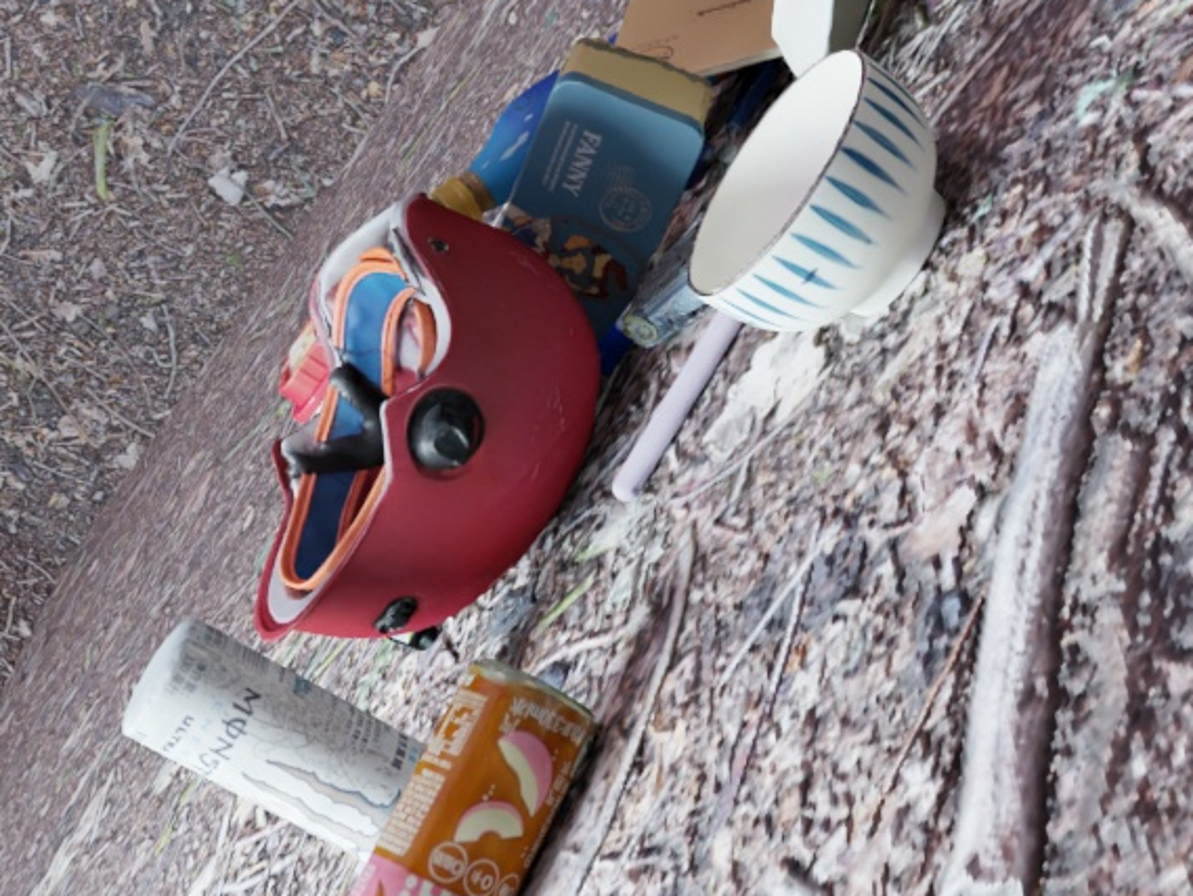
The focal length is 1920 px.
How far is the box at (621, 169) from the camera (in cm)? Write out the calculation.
Edge pixels: (713, 87), (596, 335)
Real size ≈ 15.0 cm
Size in pixels = √((713 - 596)² + (335 - 87)²) = 274 px
Distance = focal length × real size / size in pixels = 1920 × 15.0 / 274 = 105.1 cm
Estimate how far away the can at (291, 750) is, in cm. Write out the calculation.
Edge pixels: (144, 670), (394, 804)
Real size ≈ 12.8 cm
Size in pixels = √((394 - 144)² + (804 - 670)²) = 284 px
Distance = focal length × real size / size in pixels = 1920 × 12.8 / 284 = 86.5 cm
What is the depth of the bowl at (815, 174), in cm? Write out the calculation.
Edge pixels: (905, 90), (745, 325)
Real size ≈ 11.3 cm
Size in pixels = √((905 - 745)² + (325 - 90)²) = 284 px
Distance = focal length × real size / size in pixels = 1920 × 11.3 / 284 = 76.4 cm
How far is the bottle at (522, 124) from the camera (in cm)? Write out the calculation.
Edge pixels: (431, 196), (724, 82)
Real size ≈ 18.6 cm
Size in pixels = √((724 - 431)² + (196 - 82)²) = 314 px
Distance = focal length × real size / size in pixels = 1920 × 18.6 / 314 = 113.7 cm
